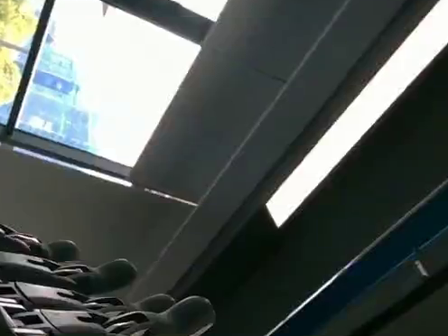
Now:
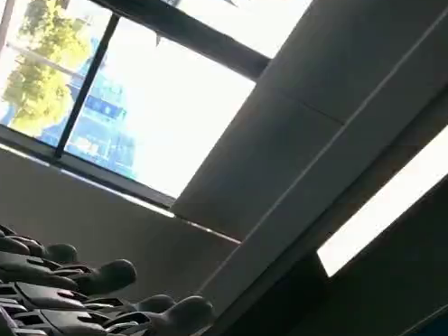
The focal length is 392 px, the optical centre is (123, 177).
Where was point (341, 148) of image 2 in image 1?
[284, 107]
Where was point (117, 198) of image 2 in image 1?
[76, 173]
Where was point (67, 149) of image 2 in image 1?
[19, 127]
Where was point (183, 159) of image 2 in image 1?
[136, 128]
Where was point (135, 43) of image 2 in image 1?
[79, 13]
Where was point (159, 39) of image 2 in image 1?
[106, 8]
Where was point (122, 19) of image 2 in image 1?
out of view
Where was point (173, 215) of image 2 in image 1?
[131, 184]
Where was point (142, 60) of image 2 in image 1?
[87, 31]
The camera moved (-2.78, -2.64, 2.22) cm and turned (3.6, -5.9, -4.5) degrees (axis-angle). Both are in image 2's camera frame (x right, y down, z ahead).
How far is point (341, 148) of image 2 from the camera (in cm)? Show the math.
In image 1: (284, 107)
Lens distortion: small
With the camera's turn undone = (284, 107) rotated by (-3.6, 5.9, 4.5) degrees = (336, 144)
Parallax in x = 336 - 341 = -5 px, too small to triangulate
Depth by eye ≈ 265.8 cm
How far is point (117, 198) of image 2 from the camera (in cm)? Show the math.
In image 1: (76, 173)
Lens distortion: small
With the camera's turn undone = (76, 173) rotated by (-3.6, 5.9, 4.5) degrees = (116, 196)
Parallax in y = 196 - 198 = -2 px, too small to triangulate
Depth by eye ≈ 314.4 cm
